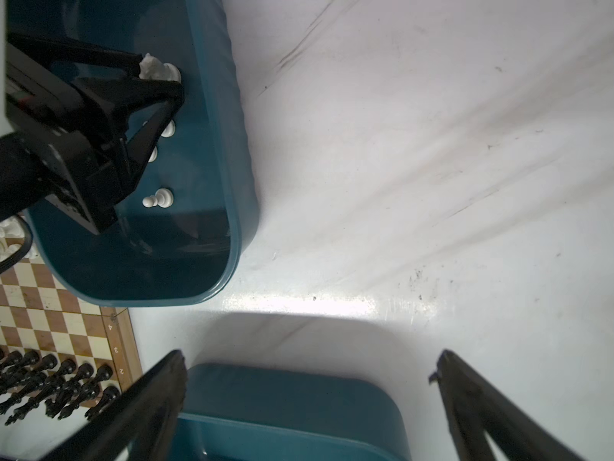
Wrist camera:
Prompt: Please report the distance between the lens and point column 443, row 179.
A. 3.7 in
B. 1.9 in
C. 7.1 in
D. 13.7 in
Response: C. 7.1 in

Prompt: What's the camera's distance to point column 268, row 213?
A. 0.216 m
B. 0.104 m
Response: A. 0.216 m

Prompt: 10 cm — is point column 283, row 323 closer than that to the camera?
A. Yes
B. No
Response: B. No

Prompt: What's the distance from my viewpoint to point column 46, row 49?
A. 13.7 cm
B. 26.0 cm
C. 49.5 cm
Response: A. 13.7 cm

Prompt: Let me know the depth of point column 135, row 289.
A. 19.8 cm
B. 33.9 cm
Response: A. 19.8 cm

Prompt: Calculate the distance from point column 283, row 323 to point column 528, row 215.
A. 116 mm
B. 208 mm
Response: B. 208 mm

